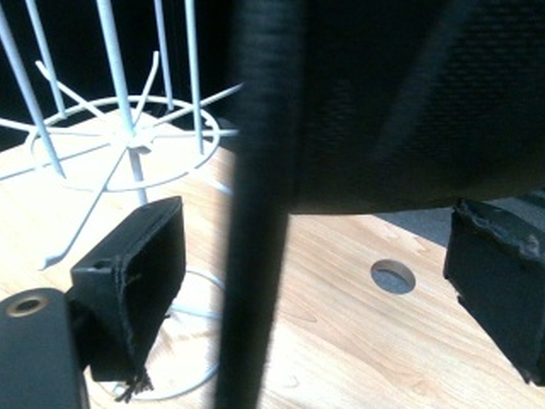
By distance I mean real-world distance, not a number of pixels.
> What is the Euclidean distance between the point at x=338, y=249 and the point at x=193, y=321?
Around 18.7cm, point to point.
> What is the Euclidean distance between the point at x=401, y=382 and the point at x=428, y=370?
Around 3.1cm, point to point.
> What is the Euclidean distance between the point at x=496, y=377 and the point at x=377, y=253?
Around 16.9cm, point to point.
